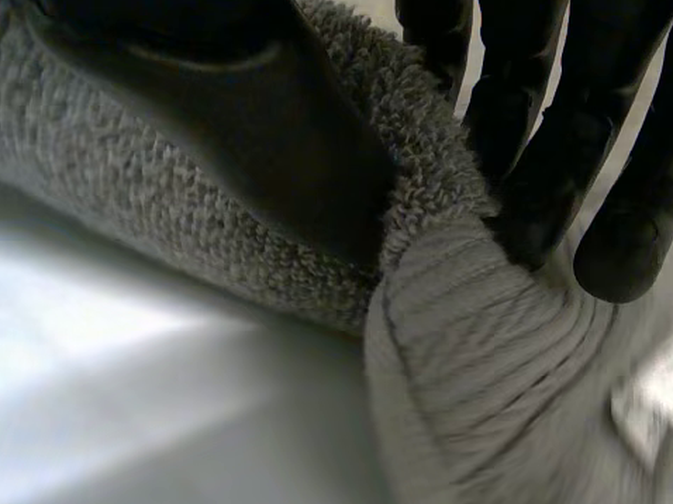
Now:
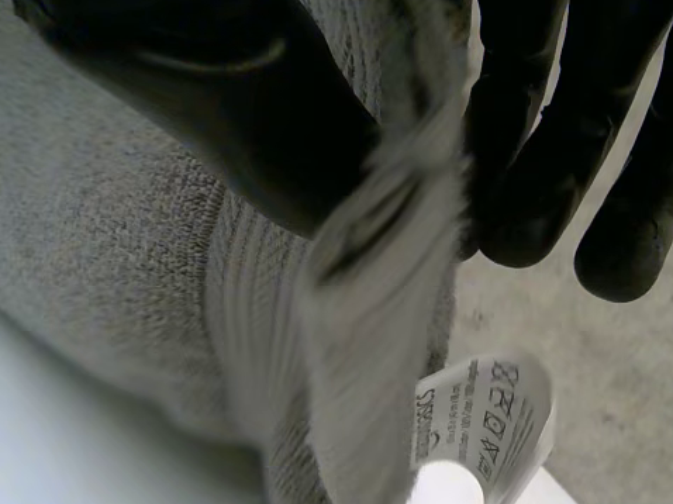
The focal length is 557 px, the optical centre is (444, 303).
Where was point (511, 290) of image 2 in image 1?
out of view
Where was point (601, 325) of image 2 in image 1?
out of view
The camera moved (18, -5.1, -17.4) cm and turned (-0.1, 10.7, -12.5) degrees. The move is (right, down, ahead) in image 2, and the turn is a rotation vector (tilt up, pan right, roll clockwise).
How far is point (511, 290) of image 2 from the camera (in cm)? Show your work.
In image 1: out of view, so can't triangulate
Depth ≈ 70.4 cm
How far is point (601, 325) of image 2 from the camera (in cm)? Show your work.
In image 1: out of view, so can't triangulate
Depth ≈ 66.7 cm
